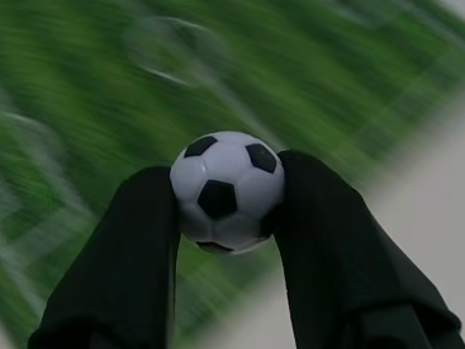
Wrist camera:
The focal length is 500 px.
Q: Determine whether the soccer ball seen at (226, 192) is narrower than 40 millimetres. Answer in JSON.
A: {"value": true}
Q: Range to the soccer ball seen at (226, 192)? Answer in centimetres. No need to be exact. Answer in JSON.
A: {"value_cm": 9}
